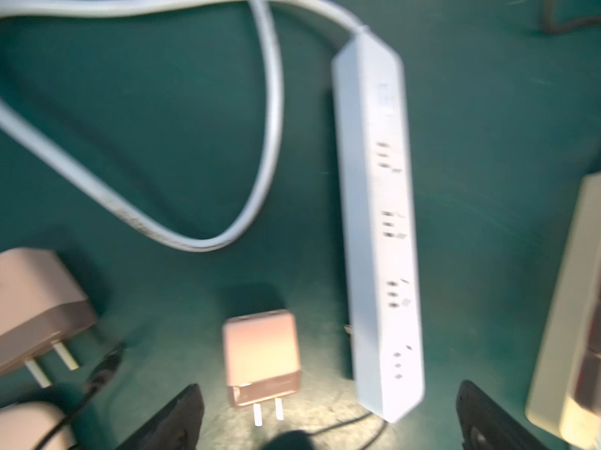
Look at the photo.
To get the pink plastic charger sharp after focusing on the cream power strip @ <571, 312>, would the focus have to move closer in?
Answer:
Yes.
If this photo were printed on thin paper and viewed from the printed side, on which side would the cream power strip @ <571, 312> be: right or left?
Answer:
Right.
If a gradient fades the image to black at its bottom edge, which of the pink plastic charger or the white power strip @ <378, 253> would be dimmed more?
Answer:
The pink plastic charger.
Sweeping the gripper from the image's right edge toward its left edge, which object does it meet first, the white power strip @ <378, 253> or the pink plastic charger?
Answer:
The white power strip.
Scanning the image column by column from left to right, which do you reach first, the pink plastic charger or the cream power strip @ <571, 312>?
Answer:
The pink plastic charger.
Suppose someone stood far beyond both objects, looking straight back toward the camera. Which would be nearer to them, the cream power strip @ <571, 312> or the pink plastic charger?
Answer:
The cream power strip.
